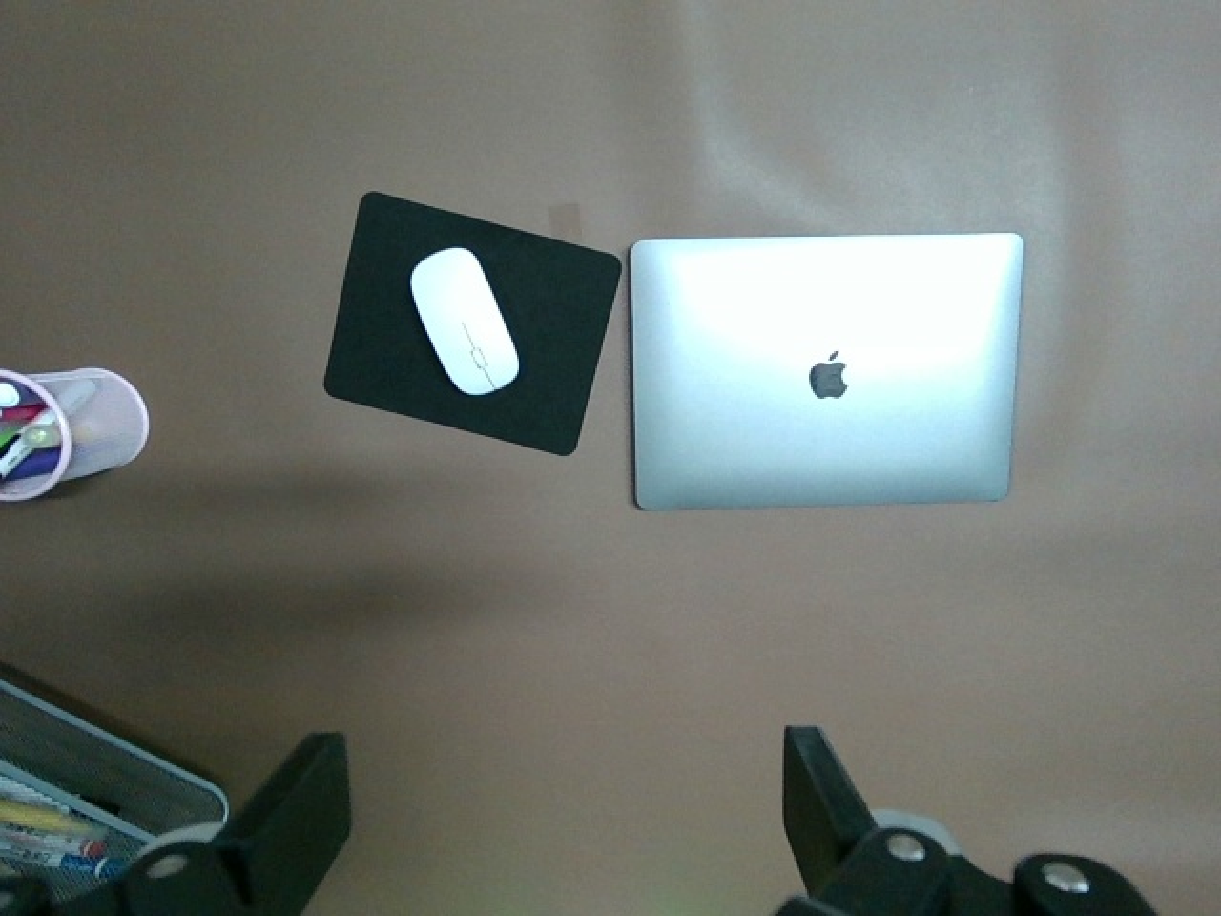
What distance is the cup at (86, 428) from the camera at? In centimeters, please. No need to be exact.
53 centimeters
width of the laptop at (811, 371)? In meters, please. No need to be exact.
0.21 meters
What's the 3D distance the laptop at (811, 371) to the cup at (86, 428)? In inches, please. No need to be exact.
21 inches
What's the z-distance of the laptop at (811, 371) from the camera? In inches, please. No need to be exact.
23 inches
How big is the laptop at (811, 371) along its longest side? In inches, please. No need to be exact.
12 inches
